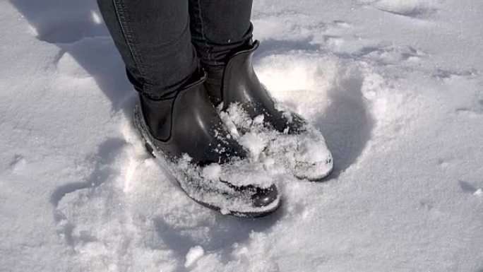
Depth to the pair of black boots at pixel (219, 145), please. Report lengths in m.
1.25
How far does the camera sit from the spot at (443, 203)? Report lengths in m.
1.23
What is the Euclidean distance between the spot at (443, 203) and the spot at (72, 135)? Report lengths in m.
0.60
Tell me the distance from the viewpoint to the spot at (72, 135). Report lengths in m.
1.32
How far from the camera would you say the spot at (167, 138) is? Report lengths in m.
1.26
